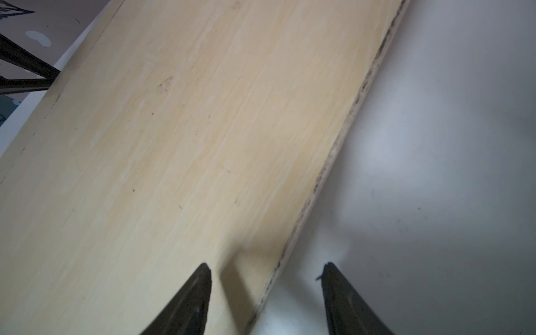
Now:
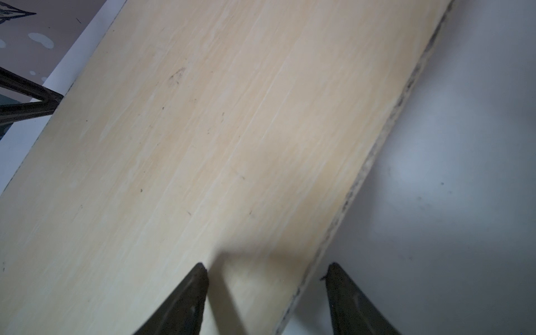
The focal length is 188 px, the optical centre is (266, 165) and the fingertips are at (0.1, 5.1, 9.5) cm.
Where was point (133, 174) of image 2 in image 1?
[125, 176]
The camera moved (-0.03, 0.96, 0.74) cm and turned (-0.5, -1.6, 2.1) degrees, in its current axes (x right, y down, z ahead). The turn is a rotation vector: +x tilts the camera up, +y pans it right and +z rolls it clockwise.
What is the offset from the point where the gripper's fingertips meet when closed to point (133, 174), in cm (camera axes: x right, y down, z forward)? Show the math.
In image 1: (125, 176)
Lens distortion: small
With the camera's turn undone = (125, 176) rotated by (0.5, 1.6, -2.1) degrees = (134, 179)
Disparity in y = 179 - 174 = 5 px, too small to triangulate
Depth by eye ≈ 13.3 cm
Right of the camera = (x - centre x) · depth / focal length = (133 - 266) · 13.3 / 188 = -9.4 cm
Down from the camera = (y - centre y) · depth / focal length = (174 - 165) · 13.3 / 188 = 0.6 cm
Offset = (right, down, depth) - fingertips = (-9.4, 0.6, 13.3) - (0.1, 5.1, 9.5) = (-9.5, -4.5, 3.8) cm
Is that point where the fingertips would close? no
